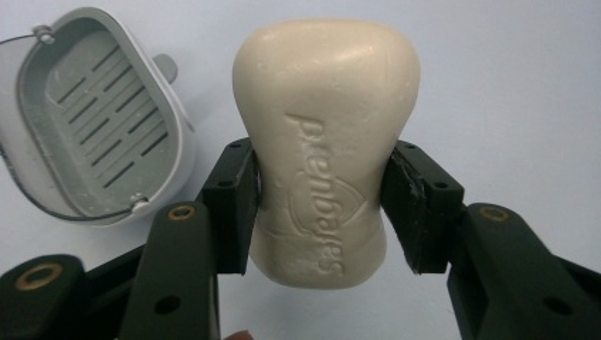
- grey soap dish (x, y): column 99, row 121
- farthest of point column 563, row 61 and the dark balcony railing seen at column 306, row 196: Can't see any dark balcony railing.
